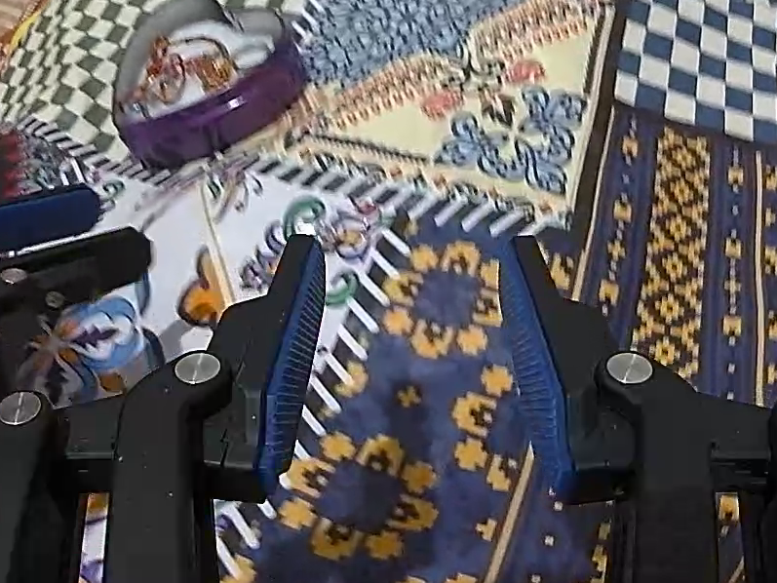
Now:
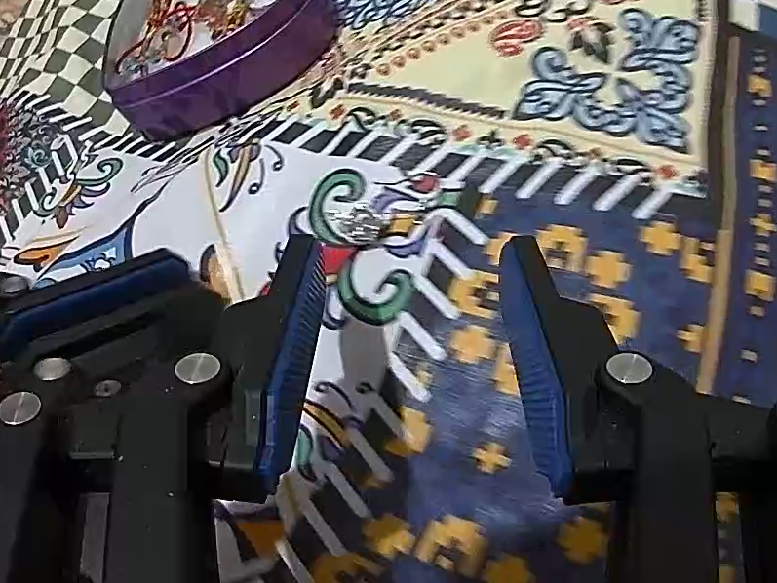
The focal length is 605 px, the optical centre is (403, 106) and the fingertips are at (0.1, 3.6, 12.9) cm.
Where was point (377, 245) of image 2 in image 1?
[332, 251]
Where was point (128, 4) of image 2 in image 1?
[128, 52]
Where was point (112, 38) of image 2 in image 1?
[116, 81]
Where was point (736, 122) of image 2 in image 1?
[606, 174]
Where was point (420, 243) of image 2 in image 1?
[363, 251]
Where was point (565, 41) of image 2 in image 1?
[479, 109]
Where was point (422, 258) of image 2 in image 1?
[364, 262]
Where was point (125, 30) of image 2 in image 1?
[127, 75]
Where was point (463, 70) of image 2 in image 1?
[400, 127]
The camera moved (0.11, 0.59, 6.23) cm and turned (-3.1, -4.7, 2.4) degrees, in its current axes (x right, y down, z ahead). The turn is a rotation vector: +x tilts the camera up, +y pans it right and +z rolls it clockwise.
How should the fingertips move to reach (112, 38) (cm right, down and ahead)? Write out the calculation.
Match in image 1: (116, 81)
Lens distortion: noticeable, but triangulation still works here
With the camera's turn undone = (116, 81) rotated by (3.1, 4.7, -2.4) degrees = (172, 60)
Disparity in x = 172 − 112 = 60 px
Pixels from centre = 172 − 403 = -231 px
Depth = (focal length × move right − pixels from centre × move ahead) ÷ disparity = (605 × 0.11 − (-231) × 6.23) ÷ 60 = (66.55 − (-1439.13)) ÷ 60 = 1505.68 ÷ 60 = 25.1 cm
Right of the camera ≈ -13.2 cm
Down from the camera ≈ -3.1 cm
Offset = (right, down, depth) − fingertips = (-13.2, -3.1, 25.1) − (0.1, 3.6, 12.9) = (-13.3, -6.7, 12.2) cm
Would the fingertips close on that exact spot? no
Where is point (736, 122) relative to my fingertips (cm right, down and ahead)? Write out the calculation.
Match in image 1: (606, 174)
Lens distortion: too large to triangulate
Depth by eye ≈ 15.9 cm
Right of the camera ≈ 9.8 cm
Down from the camera ≈ 0.5 cm
Offset = (right, down, depth) − fingertips = (9.8, 0.5, 15.9) − (0.1, 3.6, 12.9) = (9.7, -3.1, 3.0) cm
Would the fingertips close on that exact spot? no
